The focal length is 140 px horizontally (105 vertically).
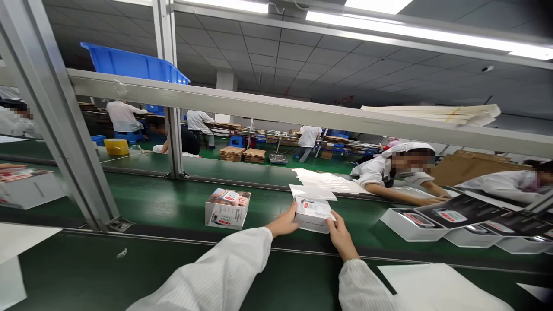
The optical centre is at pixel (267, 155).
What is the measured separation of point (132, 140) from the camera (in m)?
3.937

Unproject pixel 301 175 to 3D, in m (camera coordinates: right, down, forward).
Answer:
(0.241, 0.184, 0.963)

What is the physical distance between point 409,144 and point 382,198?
50.7 cm

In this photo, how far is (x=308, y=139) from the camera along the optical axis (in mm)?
3458

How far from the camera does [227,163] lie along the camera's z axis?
303.6 centimetres

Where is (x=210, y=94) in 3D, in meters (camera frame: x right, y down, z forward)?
(-0.105, -0.149, 0.247)

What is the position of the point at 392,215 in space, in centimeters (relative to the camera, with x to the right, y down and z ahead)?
(51.5, 32.4, 56.0)

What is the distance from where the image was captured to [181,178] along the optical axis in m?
0.716

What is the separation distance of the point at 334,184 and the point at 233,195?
0.697 m

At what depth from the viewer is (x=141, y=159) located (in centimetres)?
113.2

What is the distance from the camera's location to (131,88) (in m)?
0.250

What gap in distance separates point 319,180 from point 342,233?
52.9cm

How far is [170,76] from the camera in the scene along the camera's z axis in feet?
1.007

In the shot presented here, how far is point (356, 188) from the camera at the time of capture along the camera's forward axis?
0.873m

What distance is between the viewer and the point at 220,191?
46.0cm
